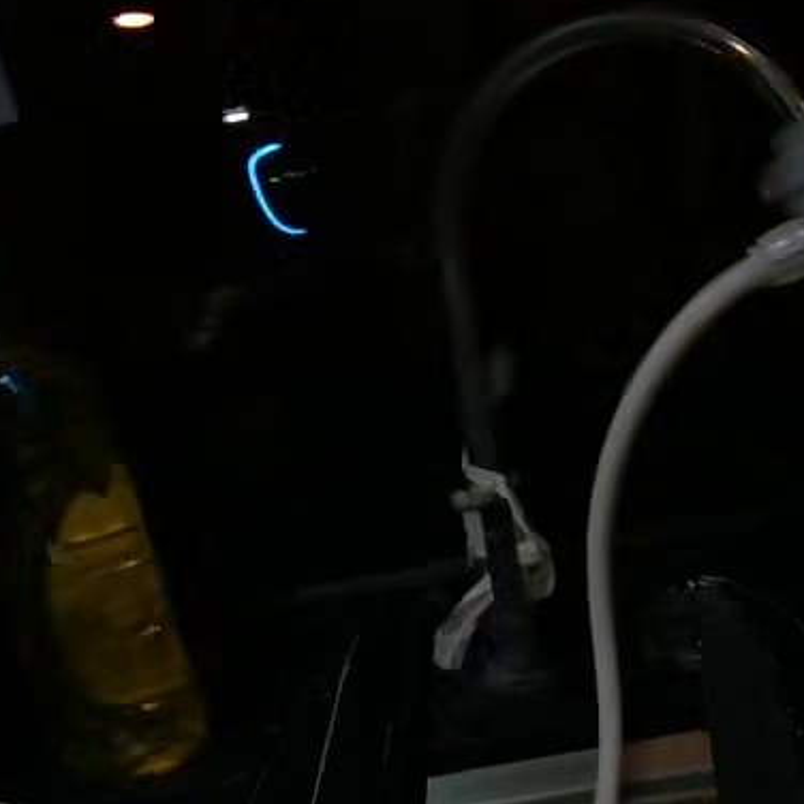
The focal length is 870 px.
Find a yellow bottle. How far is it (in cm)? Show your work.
Location: (133, 696)
Endpoints: (110, 469), (137, 774)
Apparent span = √((137 − 110)² + (774 − 469)²) = 306 px
Actual span ≈ 15.9 cm
Depth = focal length × actual span / apparent span = 870 × 15.9 / 306 = 45.2 cm
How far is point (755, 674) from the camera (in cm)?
8.4
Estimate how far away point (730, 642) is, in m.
0.091
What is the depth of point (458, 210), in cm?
38.0
